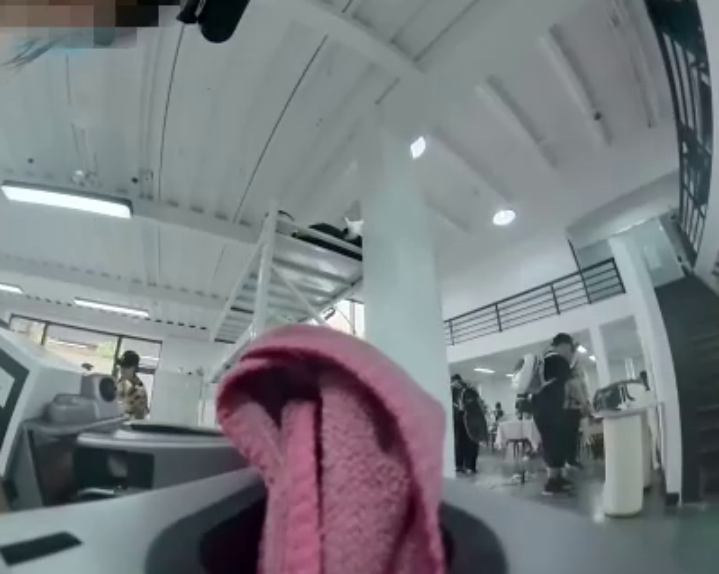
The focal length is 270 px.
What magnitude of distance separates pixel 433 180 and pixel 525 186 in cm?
250.1

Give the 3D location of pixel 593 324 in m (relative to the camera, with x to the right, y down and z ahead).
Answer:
(4.917, 0.615, 4.720)

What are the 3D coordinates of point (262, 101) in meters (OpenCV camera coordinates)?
(-0.578, -1.167, 1.507)

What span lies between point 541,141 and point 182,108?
6.851 metres

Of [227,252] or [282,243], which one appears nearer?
[282,243]

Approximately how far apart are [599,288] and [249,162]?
6.726m

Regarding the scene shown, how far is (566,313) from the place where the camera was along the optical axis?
5261 mm

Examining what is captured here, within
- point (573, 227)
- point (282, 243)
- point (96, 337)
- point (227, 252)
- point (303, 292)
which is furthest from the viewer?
point (573, 227)

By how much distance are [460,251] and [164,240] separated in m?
7.738

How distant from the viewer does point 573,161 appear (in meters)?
5.662

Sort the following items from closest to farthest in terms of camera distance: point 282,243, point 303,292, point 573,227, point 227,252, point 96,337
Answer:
point 282,243
point 303,292
point 227,252
point 96,337
point 573,227

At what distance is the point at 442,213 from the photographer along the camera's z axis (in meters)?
7.304

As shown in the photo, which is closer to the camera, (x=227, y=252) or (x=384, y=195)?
(x=384, y=195)

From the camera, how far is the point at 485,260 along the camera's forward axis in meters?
7.639

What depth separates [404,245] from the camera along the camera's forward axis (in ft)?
3.715

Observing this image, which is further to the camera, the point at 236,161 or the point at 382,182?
the point at 236,161

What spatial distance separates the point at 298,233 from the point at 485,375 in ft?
24.165

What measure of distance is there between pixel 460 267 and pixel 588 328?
162.16 inches

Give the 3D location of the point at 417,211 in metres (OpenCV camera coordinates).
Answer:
(0.275, -0.366, 1.302)

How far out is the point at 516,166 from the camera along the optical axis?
596.5 cm

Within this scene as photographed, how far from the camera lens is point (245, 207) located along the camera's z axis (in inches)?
91.47

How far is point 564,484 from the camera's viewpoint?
6.069 feet

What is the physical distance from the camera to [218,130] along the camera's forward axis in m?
1.637
